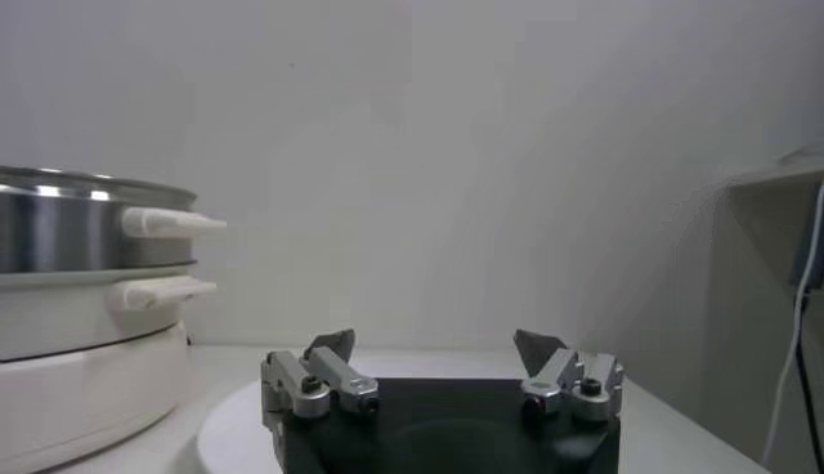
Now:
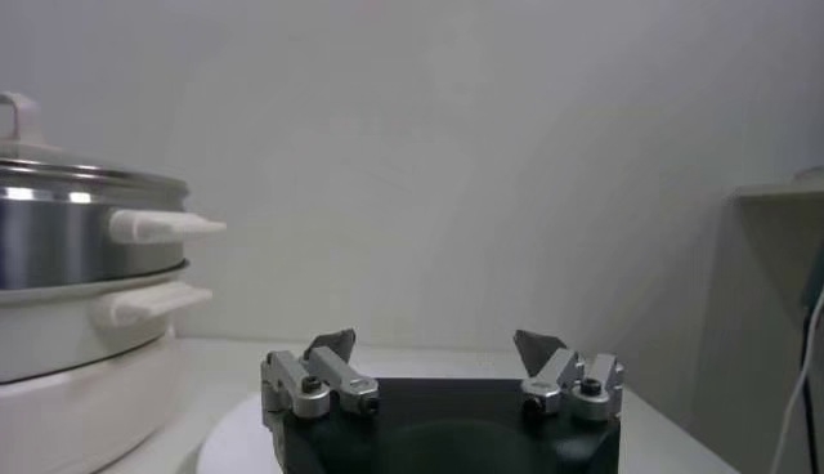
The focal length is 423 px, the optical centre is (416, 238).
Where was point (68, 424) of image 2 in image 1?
[86, 397]
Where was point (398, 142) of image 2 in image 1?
[394, 152]
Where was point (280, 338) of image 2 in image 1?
[287, 343]
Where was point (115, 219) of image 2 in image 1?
[127, 215]
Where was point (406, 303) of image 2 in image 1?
[407, 305]
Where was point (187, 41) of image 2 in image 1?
[198, 71]
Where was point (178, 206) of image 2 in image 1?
[185, 208]
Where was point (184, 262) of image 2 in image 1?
[193, 261]
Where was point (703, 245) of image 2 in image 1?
[699, 238]
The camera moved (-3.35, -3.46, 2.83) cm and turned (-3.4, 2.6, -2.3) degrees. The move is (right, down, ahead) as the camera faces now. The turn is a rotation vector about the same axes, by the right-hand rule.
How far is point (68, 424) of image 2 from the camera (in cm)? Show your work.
In image 1: (86, 397)
Lens distortion: small
Without the rotation = (86, 397) rotated by (3.4, -2.6, 2.3) degrees = (55, 360)
Parallax in y = 360 - 424 = -64 px
Pixels from centre = 360 - 238 = 122 px
Depth = (focal length * move down - pixels from centre * move ahead) / parallax = (423 * (-3.46) - 122 * 2.83) / (-64) = (-1463.58 - 345.26) / (-64) = -1808.84 / (-64) = 28.3 cm
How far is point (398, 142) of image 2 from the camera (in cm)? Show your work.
In image 1: (394, 152)
Lens distortion: small
Without the rotation = (394, 152) rotated by (3.4, -2.6, 2.3) degrees = (378, 124)
Parallax in x = 378 - 398 = -20 px
Pixels from centre = 378 - 416 = -38 px
Depth = (focal length * move right - pixels from centre * move ahead) / parallax = (423 * (-3.35) - (-38) * 2.83) / (-20) = (-1417.05 - (-107.54)) / (-20) = -1309.51 / (-20) = 65.5 cm
